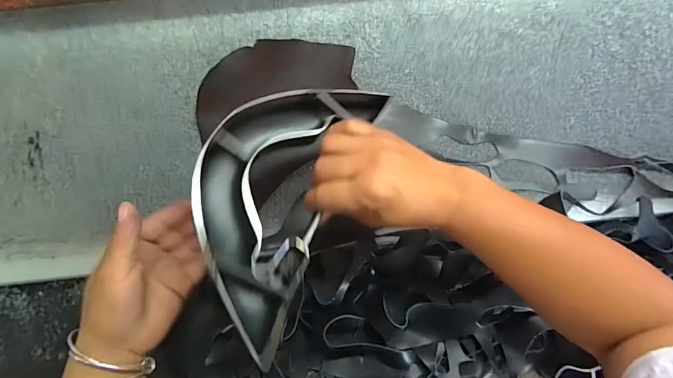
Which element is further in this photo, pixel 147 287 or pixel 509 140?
pixel 509 140

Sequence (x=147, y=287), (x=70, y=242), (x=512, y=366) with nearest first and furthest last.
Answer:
(x=147, y=287) < (x=512, y=366) < (x=70, y=242)

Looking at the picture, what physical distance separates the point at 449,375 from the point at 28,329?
1.562 feet

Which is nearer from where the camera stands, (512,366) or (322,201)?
(322,201)

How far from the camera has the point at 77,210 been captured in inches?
17.95

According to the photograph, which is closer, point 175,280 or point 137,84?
point 175,280

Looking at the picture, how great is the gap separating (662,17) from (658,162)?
0.683 ft

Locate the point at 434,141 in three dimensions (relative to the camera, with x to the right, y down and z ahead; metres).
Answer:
(0.120, -0.058, 0.481)

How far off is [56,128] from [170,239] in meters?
0.24

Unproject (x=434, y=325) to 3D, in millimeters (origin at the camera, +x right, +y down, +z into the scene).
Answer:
(109, 152, 436)

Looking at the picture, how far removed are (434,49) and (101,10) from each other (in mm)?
436

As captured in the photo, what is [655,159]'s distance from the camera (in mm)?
471

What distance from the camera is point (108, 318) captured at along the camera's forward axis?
0.31 metres

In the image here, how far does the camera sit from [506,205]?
330 millimetres

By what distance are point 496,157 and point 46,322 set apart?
0.56 metres

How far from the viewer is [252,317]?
31.2 centimetres

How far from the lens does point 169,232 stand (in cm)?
37.7

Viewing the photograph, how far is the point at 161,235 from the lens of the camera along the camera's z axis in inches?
14.47

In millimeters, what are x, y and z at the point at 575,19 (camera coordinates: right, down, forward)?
(316, -224, 521)

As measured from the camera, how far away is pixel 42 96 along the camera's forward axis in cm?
49.4

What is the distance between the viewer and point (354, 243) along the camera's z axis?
0.45m

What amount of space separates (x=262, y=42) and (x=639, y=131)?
48.6 cm

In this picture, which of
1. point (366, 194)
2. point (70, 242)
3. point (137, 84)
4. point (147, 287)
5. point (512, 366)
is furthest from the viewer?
point (137, 84)
